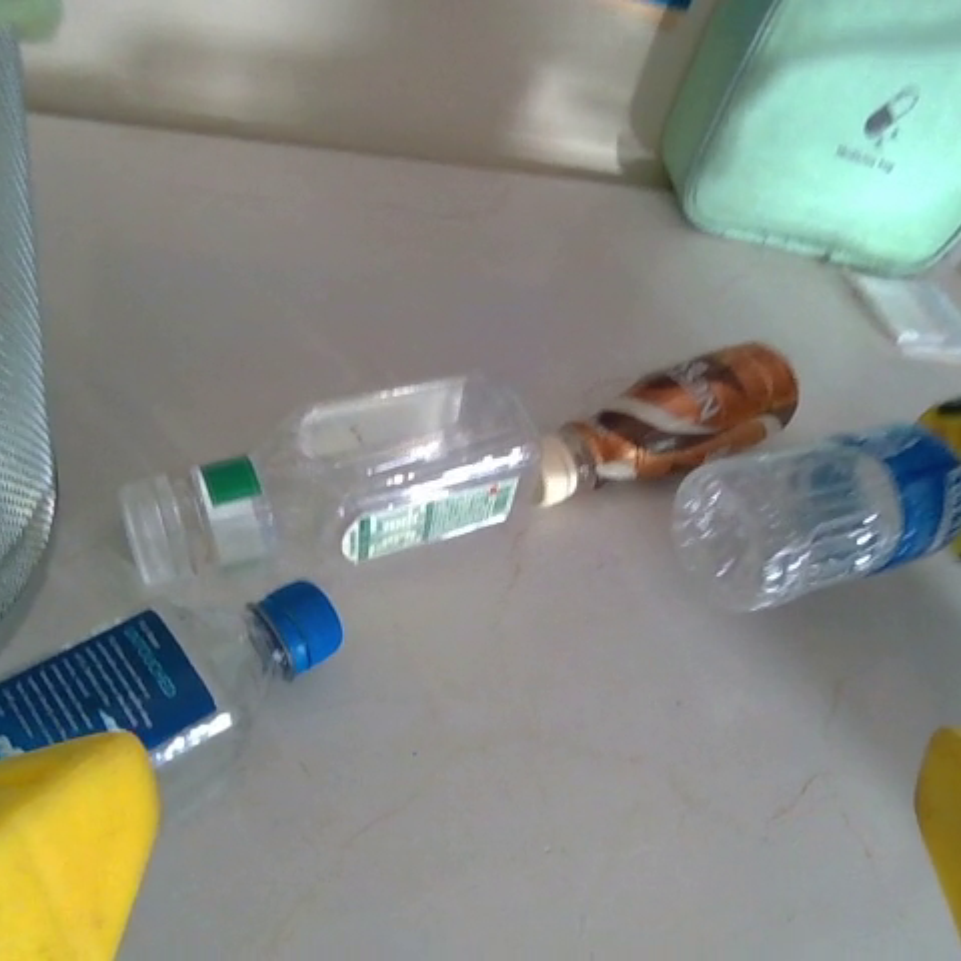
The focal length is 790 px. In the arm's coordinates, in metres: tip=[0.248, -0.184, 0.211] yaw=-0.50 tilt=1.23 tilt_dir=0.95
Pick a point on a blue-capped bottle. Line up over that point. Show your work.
Blue-capped bottle: at (775, 525)
Where the gripper would land: below the picture
Gap right in the picture: about 0.141 m
Gap up in the picture: about 0.165 m
Picture right, in the arm's axes = (cos(yaw), sin(yaw)) = (cos(-0.50), sin(-0.50)) = (0.878, -0.479)
Picture up, in the arm's axes = (-sin(yaw), cos(yaw)) = (0.479, 0.878)
Move = gap right * picture right + gap up * picture up = 0.141 * (0.878, -0.479) + 0.165 * (0.479, 0.878) = (0.203, 0.077) m
New position = tip + move = (0.248, -0.184) + (0.203, 0.077) = (0.451, -0.107) m
Distance to move = sqrt(0.203^2 + 0.077^2) = 0.217 m
Lined up before moving (within 0.02 m)? 0.217 >= 0.02, so no
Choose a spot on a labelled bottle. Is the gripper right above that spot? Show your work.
Labelled bottle: at (713, 405)
Where the gripper would land: below the picture
Gap right in the picture: about 0.143 m
Gap up in the picture: about 0.263 m
Picture right, in the arm's axes = (cos(yaw), sin(yaw)) = (cos(-0.50), sin(-0.50)) = (0.878, -0.479)
Picture up, in the arm's axes = (-sin(yaw), cos(yaw)) = (0.479, 0.878)
Move = gap right * picture right + gap up * picture up = 0.143 * (0.878, -0.479) + 0.263 * (0.479, 0.878) = (0.252, 0.162) m
New position = tip + move = (0.248, -0.184) + (0.252, 0.162) = (0.500, -0.022) m
Distance to move = sqrt(0.252^2 + 0.162^2) = 0.300 m
Lined up (within 0.02 m)? 0.300 >= 0.02, so no
